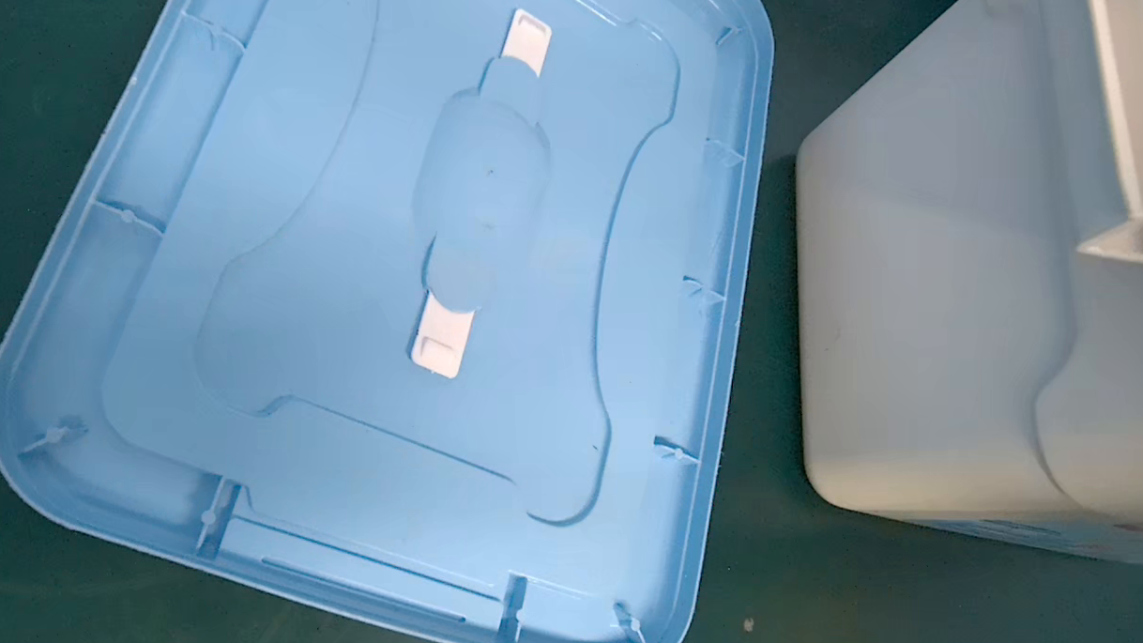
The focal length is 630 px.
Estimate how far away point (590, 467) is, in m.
0.249
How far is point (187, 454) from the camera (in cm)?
19.6
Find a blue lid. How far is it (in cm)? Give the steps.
Position in the image: (362, 364)
Edges: (118, 106), (740, 307)
Apparent span = √((740 − 118)² + (307 − 106)²) = 654 px
Real span ≈ 25.2 cm
Depth = focal length × real span ÷ apparent span = 630 × 25.2 ÷ 654 = 24.3 cm
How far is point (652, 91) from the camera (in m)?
0.298
